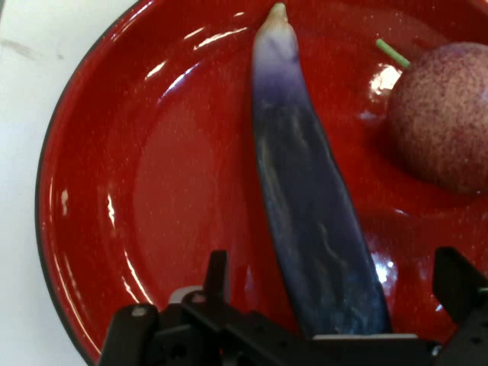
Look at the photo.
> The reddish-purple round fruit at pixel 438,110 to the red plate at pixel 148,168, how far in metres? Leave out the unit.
0.144
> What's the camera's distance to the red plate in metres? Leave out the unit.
0.246
